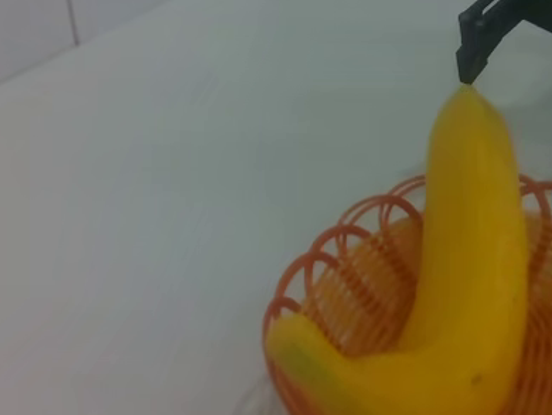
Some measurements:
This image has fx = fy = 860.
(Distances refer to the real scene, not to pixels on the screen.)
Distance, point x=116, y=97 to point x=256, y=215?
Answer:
Roughly 21.1cm
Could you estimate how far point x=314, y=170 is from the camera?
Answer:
Roughly 50.0cm
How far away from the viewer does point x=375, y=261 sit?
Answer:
Roughly 34.2cm
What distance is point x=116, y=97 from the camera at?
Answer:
Roughly 62.1cm
